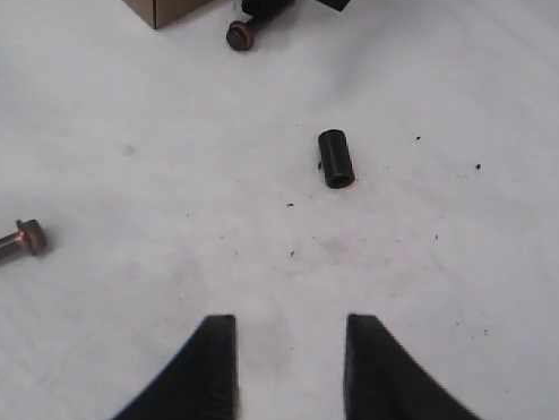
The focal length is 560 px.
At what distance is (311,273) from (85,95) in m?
0.176

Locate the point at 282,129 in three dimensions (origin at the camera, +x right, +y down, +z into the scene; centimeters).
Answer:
(0.2, -5.2, 36.0)

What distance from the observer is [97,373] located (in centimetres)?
27.3

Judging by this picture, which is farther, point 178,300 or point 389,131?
point 389,131

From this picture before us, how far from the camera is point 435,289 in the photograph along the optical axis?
326 mm

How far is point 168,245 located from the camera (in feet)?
1.017

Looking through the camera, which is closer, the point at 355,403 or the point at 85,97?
the point at 355,403

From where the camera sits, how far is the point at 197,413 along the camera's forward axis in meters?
0.079

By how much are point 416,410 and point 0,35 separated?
36.5cm

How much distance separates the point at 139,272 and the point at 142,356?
4.4 centimetres

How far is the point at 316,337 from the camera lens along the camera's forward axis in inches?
11.81

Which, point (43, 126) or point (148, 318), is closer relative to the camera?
point (148, 318)

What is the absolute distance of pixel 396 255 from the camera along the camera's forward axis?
1.090ft

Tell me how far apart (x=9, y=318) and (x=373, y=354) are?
0.775 feet

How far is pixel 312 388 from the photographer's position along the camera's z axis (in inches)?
11.32

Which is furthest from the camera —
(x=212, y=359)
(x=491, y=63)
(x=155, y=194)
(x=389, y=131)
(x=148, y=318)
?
(x=491, y=63)

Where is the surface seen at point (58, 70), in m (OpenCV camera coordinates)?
(-0.138, -0.087, 0.351)

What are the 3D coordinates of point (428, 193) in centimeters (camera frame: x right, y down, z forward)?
(9.6, -1.1, 35.8)

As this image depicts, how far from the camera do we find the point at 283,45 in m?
0.395

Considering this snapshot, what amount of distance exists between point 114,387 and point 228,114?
6.94 inches

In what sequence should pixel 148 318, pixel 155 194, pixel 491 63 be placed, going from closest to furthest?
pixel 148 318 < pixel 155 194 < pixel 491 63

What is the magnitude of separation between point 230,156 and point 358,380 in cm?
25.4

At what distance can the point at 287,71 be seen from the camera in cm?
38.4
